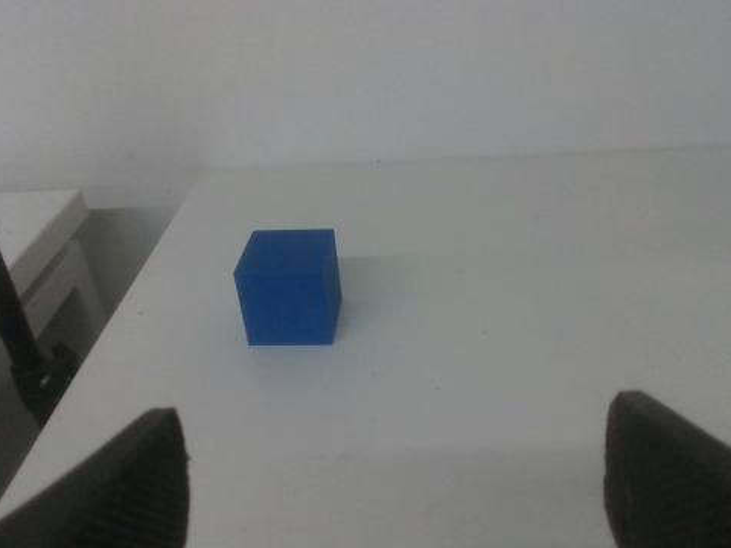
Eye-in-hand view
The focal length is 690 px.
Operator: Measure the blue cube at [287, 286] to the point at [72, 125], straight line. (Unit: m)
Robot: ~0.373 m
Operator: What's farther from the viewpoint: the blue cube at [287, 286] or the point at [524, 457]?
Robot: The blue cube at [287, 286]
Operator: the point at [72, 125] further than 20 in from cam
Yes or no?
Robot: Yes
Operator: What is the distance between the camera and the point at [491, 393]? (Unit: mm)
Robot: ~350 mm
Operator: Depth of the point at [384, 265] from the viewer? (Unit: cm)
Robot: ~47.2 cm
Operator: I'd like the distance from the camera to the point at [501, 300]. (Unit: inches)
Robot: ~16.6 in
